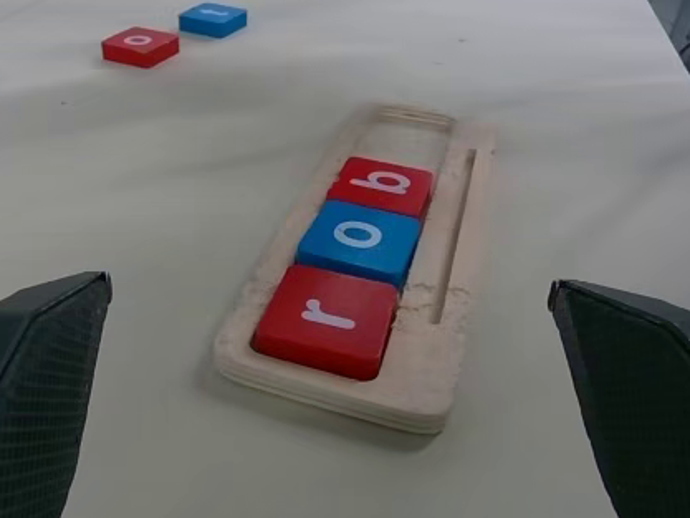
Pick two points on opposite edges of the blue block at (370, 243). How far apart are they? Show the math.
True size ≈ 3.1 cm
Endpoints: (309, 229), (412, 254)
Size in the image = √((412 − 309)² + (254 − 229)²) = 106 px
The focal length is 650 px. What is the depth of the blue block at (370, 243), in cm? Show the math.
Distance = focal length × true size / size in the image = 650 × 3.1 / 106 = 19.0 cm
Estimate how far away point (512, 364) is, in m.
0.170
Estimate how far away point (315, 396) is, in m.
0.154
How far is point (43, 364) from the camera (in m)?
0.074
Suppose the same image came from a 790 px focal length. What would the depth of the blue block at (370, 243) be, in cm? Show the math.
Distance = focal length × true size / size in the image = 790 × 3.1 / 106 = 23.1 cm
